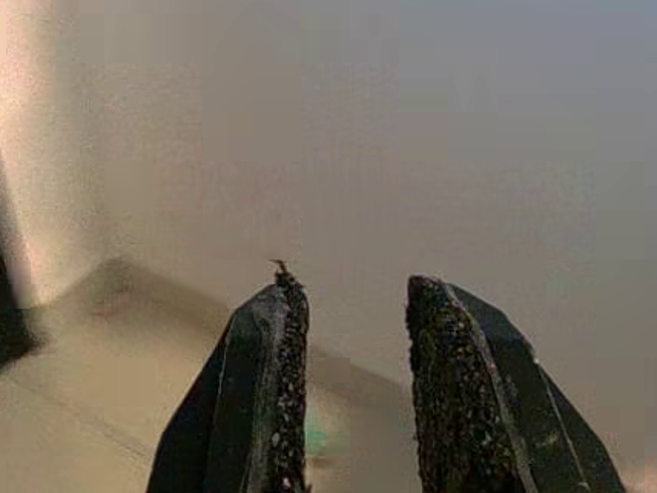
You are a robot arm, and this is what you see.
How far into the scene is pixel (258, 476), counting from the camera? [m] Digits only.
0.068
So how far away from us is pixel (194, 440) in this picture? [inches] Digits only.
2.9
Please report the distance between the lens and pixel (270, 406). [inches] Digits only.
3.0
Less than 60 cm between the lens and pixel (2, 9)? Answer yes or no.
No.
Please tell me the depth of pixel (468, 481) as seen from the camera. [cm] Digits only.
7.7
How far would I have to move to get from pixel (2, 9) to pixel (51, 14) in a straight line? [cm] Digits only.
7.4
